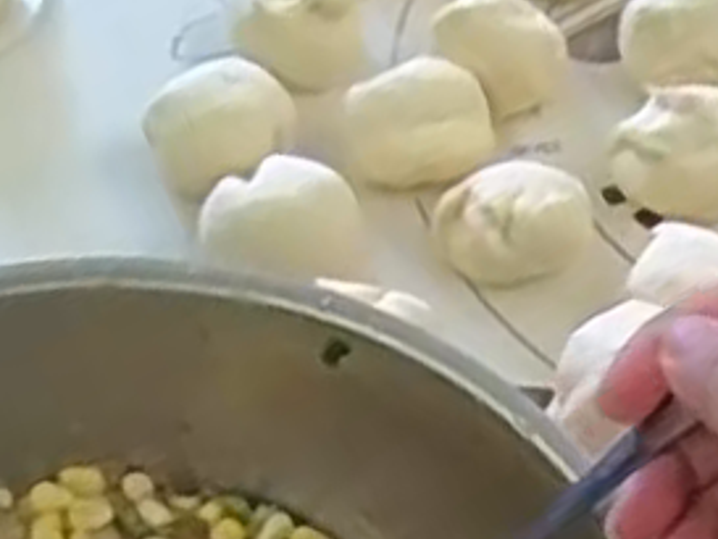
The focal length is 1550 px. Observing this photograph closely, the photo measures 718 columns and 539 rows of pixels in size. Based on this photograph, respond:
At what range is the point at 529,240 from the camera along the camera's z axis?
47.5cm

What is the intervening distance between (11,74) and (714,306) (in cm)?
30.1

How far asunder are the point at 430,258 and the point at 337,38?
91mm

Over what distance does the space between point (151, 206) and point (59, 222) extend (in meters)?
0.030

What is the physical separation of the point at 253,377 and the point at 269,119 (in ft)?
0.274

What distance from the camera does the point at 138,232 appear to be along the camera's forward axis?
1.606 ft

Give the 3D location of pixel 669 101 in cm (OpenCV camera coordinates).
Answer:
(10.1, -5.5, 51.2)

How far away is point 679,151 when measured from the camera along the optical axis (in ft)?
1.634

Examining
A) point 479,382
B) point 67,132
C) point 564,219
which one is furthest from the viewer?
point 67,132

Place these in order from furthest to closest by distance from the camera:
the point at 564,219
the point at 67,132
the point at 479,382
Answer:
the point at 67,132 > the point at 564,219 > the point at 479,382

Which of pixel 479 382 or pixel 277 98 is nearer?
pixel 479 382

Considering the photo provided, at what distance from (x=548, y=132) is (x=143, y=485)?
8.25 inches

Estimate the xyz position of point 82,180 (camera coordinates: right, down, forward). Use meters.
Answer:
(-0.090, -0.029, 0.510)

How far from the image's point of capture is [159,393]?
0.491 metres

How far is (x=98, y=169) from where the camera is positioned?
20.29 inches

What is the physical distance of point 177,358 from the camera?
0.496 m

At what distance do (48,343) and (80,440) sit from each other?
0.033 meters

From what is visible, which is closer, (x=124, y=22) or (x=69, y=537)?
(x=69, y=537)

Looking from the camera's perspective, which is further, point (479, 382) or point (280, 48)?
point (280, 48)

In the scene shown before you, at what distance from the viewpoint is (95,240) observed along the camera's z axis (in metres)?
0.486

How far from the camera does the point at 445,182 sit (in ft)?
1.674

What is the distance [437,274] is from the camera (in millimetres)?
492

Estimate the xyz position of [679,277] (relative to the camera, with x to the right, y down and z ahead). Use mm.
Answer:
(95, 2, 459)
